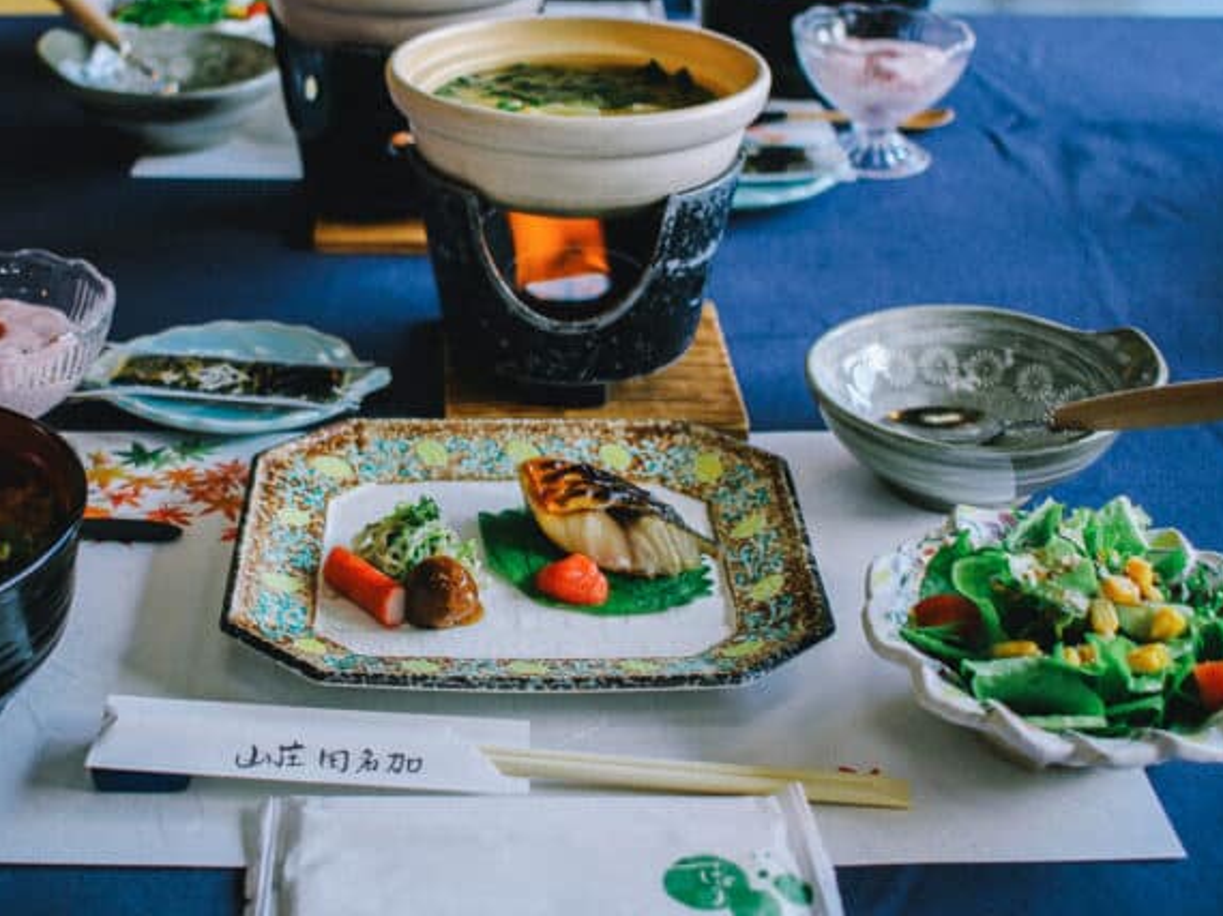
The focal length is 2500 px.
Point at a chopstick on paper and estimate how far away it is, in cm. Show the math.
Location: (696, 775)
Edges: (481, 749), (906, 792)
Apparent size = sqrt((906 - 481)**2 + (792 - 749)**2) = 427 px
Actual size ~ 12.9 cm
Distance = focal length * actual size / apparent size = 2500 * 12.9 / 427 = 75.5 cm
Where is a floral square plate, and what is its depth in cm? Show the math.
Location: (520, 627)
Edges: (237, 545), (816, 571)
Apparent size = sqrt((816 - 237)**2 + (571 - 545)**2) = 580 px
Actual size ~ 19.7 cm
Distance = focal length * actual size / apparent size = 2500 * 19.7 / 580 = 84.9 cm
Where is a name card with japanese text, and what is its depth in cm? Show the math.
Location: (301, 747)
Edges: (99, 734), (524, 747)
Apparent size = sqrt((524 - 99)**2 + (747 - 734)**2) = 425 px
Actual size ~ 12.9 cm
Distance = focal length * actual size / apparent size = 2500 * 12.9 / 425 = 75.9 cm
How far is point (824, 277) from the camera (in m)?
1.120
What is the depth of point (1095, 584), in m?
0.783
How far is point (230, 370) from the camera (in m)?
0.984
